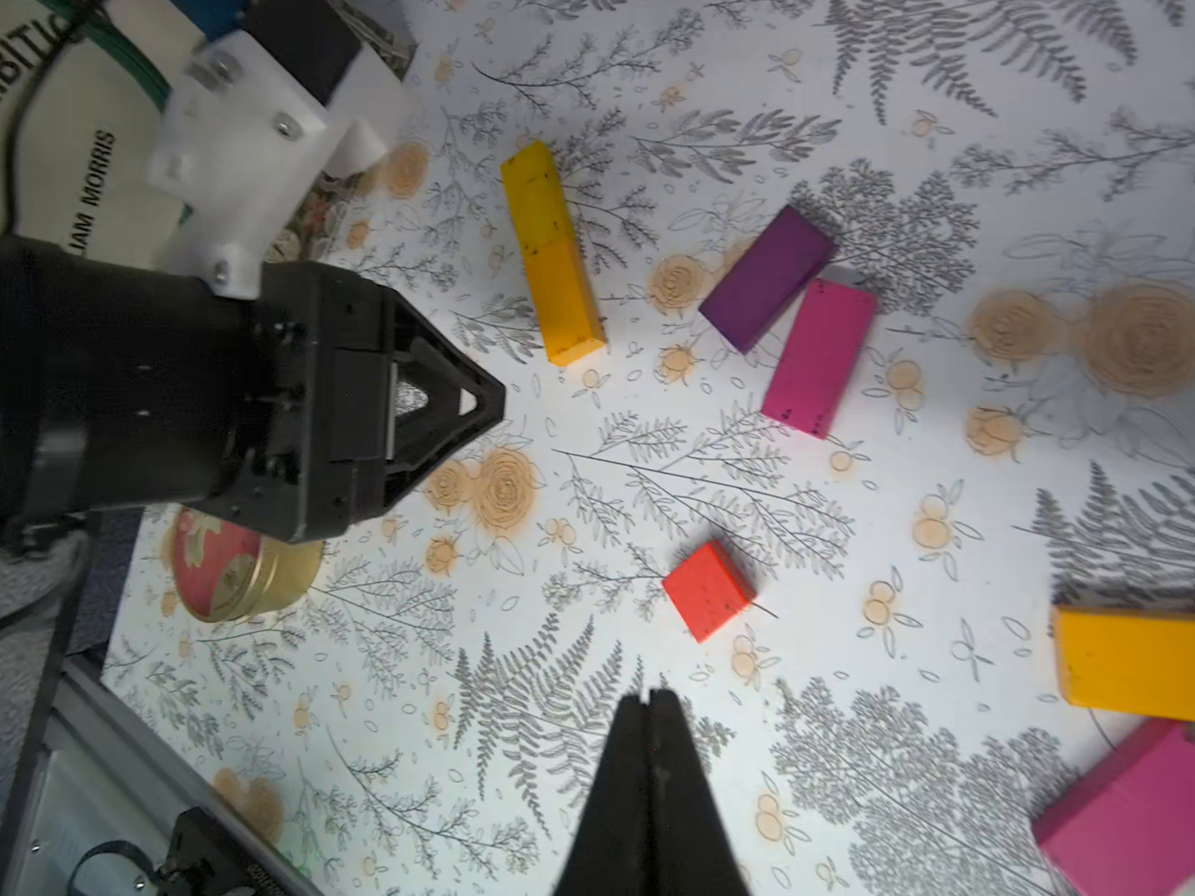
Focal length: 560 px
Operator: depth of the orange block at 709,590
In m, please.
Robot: 0.246 m
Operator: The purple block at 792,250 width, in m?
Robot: 0.029 m
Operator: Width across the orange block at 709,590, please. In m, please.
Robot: 0.031 m
